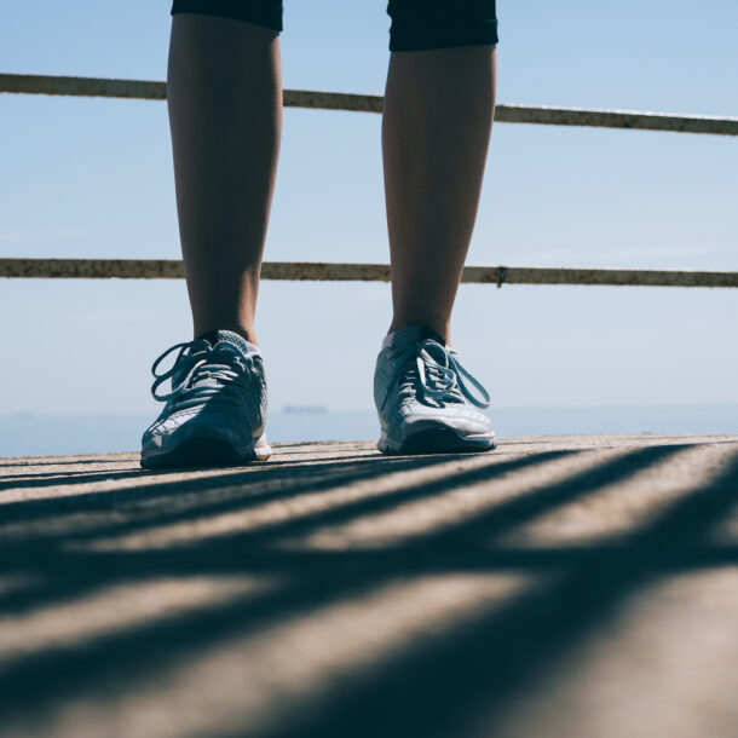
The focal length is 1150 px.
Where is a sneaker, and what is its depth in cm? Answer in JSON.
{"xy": [209, 405], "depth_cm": 118.1}
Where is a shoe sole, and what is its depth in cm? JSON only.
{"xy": [206, 455], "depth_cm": 113.8}
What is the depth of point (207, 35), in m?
1.236
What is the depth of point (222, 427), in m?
1.153
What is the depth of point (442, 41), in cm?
131.0
